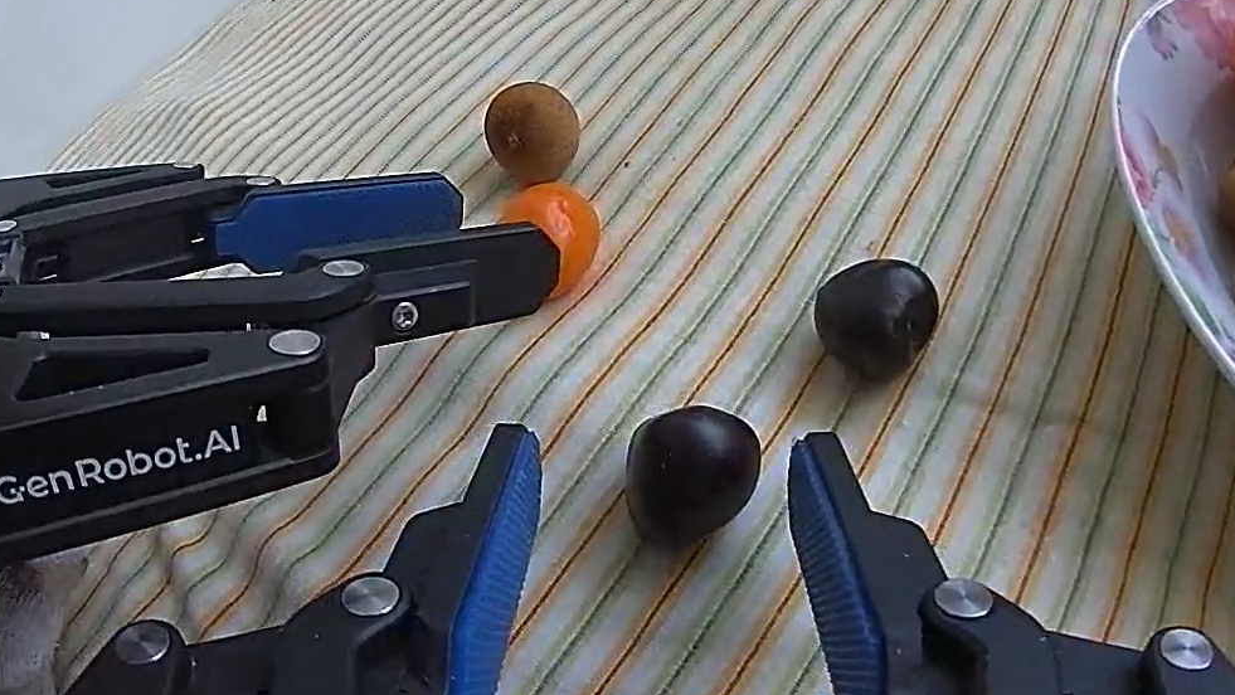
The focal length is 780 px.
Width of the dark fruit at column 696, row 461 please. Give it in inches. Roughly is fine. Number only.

1

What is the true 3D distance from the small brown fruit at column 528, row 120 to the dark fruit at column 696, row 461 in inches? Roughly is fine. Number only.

4

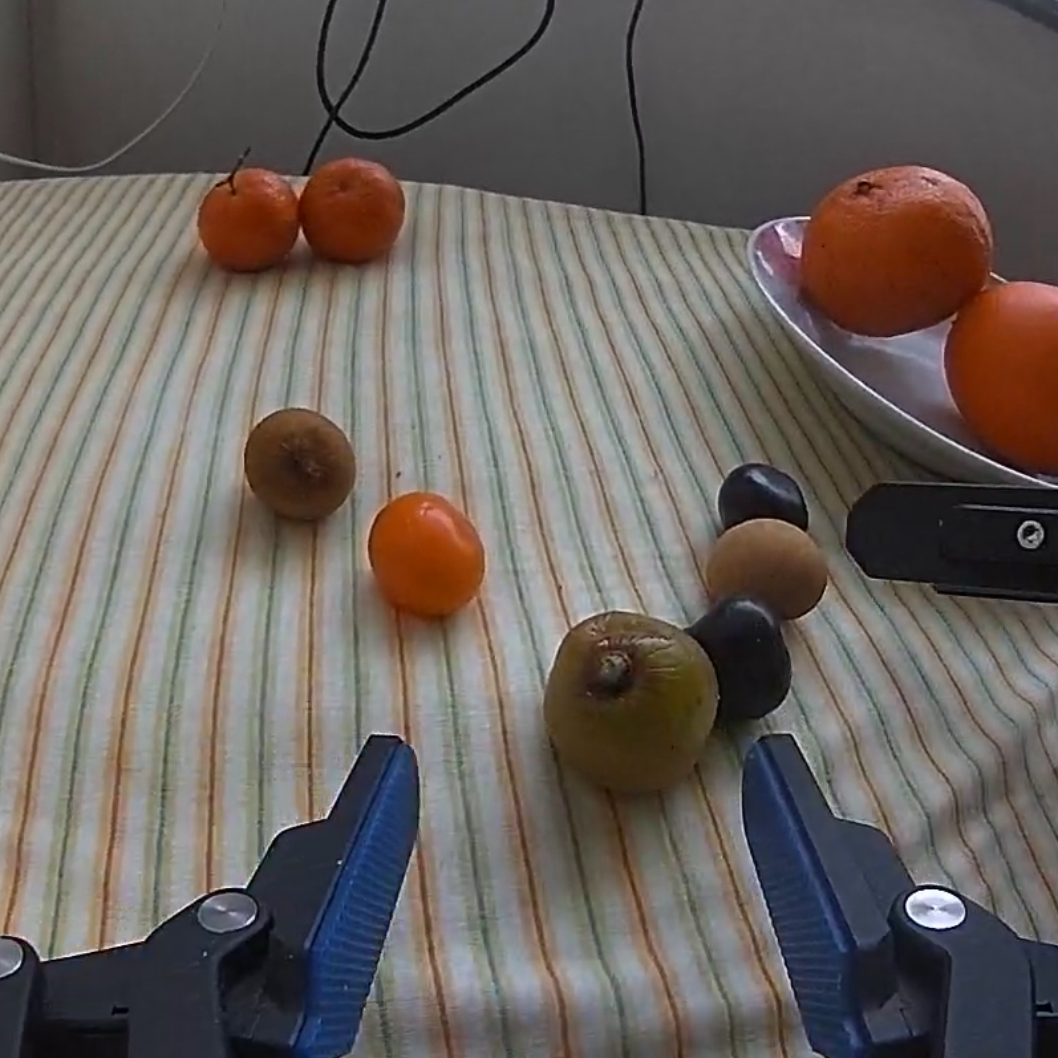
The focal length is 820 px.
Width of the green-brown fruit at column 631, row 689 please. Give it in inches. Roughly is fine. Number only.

1

